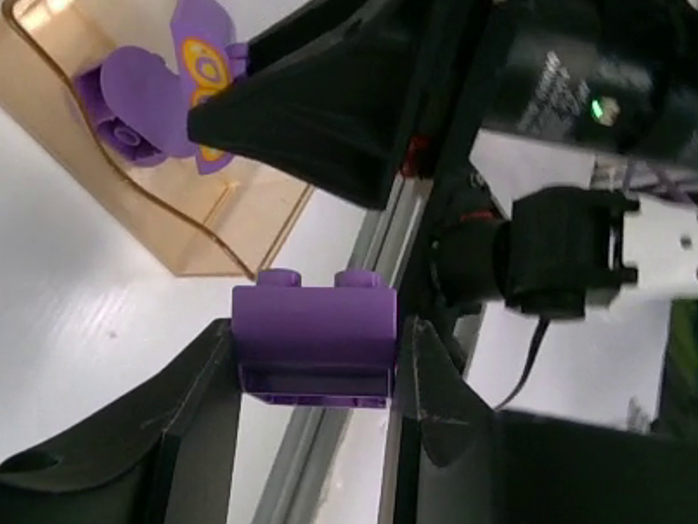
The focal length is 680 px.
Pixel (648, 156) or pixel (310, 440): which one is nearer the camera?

pixel (648, 156)

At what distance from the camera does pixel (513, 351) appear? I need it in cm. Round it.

64

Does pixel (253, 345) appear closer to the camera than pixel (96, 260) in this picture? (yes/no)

yes

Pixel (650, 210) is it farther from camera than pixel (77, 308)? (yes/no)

yes

